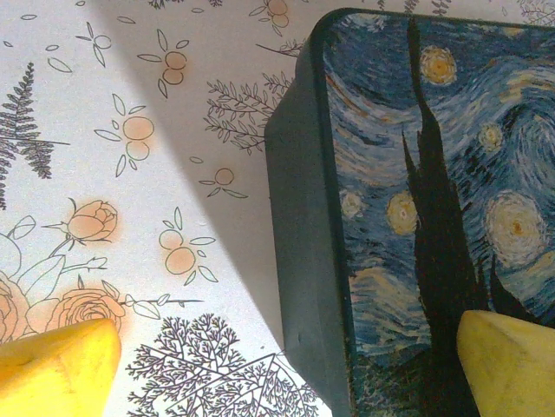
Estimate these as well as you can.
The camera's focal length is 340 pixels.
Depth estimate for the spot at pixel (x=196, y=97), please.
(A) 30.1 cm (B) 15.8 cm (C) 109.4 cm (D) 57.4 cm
B
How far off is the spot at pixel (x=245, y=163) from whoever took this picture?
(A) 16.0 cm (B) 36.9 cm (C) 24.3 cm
A
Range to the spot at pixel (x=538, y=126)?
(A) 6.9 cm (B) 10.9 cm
B
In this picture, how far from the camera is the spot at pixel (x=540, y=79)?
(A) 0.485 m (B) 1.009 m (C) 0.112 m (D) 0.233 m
C
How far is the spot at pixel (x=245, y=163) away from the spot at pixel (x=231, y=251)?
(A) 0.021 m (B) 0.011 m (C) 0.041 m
C
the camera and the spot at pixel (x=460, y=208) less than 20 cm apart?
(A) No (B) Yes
B
